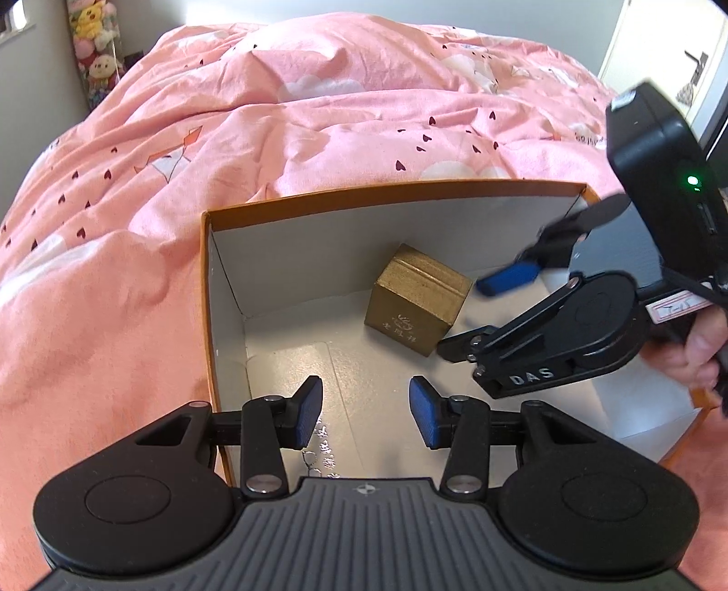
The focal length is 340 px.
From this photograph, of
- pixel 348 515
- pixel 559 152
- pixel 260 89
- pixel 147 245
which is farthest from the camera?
pixel 260 89

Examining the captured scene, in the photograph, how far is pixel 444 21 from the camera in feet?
4.618

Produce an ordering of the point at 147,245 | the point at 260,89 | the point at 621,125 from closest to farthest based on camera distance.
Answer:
the point at 621,125 < the point at 147,245 < the point at 260,89

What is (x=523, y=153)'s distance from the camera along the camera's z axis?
1.247 feet

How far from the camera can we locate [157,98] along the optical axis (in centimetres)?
38.9

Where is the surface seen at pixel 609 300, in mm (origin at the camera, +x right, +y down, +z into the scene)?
(102, 1, 115)

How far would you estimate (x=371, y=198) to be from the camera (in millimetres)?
197

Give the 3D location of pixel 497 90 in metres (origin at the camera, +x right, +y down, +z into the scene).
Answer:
(0.291, -0.452, 0.607)

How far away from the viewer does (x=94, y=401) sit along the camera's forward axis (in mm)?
140

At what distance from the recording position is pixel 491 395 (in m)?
0.163

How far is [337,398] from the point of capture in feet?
0.692

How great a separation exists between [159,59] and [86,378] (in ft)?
2.593

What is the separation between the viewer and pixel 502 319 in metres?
0.293

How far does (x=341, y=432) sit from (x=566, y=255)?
0.577 ft

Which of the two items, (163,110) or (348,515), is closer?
(348,515)

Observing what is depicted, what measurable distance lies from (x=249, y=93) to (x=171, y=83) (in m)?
0.155

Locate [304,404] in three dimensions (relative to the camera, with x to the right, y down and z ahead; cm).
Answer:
(-2.0, 3.7, 11.0)

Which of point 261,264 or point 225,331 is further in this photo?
point 261,264

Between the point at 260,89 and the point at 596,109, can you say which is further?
the point at 596,109

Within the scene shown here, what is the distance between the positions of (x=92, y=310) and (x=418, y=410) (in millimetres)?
212

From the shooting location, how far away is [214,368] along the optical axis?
13.2 cm

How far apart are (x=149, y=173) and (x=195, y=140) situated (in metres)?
0.092

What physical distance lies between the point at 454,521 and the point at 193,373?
7.54 inches
